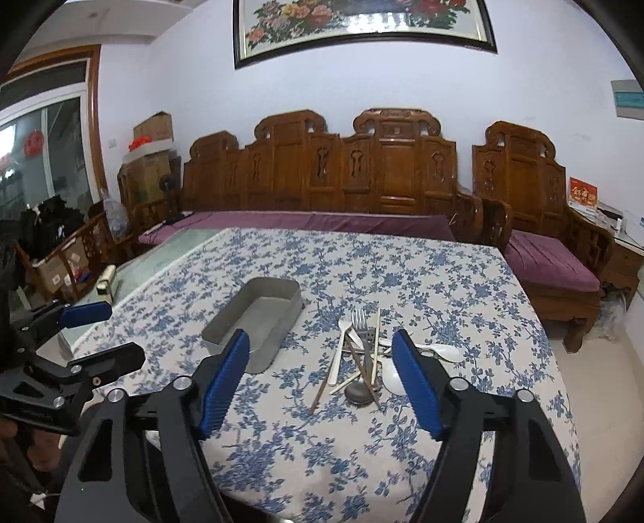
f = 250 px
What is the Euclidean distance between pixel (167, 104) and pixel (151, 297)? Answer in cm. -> About 220.4 cm.
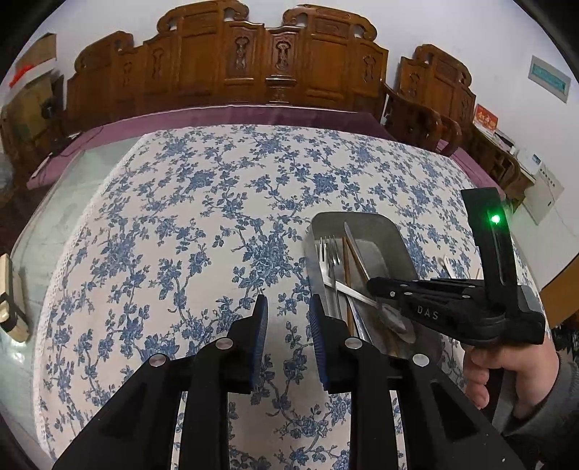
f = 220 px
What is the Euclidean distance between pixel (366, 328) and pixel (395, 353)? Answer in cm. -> About 5.2 cm.
